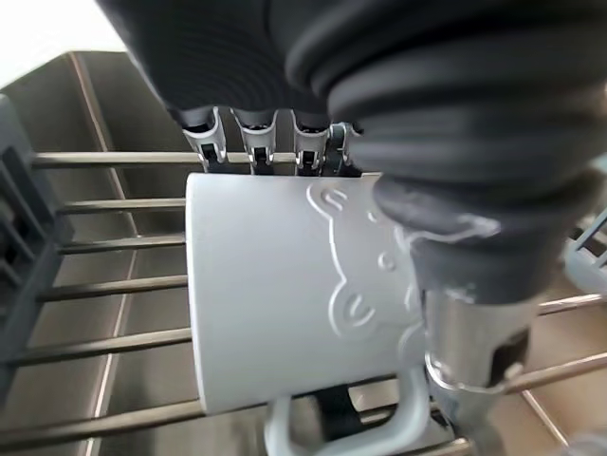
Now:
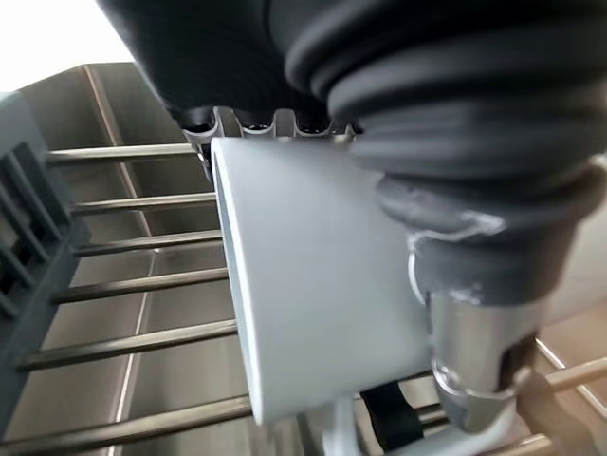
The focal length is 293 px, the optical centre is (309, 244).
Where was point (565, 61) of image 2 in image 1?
on the gripper
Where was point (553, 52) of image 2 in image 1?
on the gripper
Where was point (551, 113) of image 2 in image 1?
on the gripper
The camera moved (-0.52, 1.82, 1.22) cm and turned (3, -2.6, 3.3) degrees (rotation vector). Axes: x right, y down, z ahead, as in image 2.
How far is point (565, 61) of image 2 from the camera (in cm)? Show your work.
Same point in image 1: it moves with the camera, so can't triangulate
Depth: about 4.1 cm
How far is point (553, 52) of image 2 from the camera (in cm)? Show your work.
Same point in image 1: it moves with the camera, so can't triangulate
Depth: about 4.0 cm
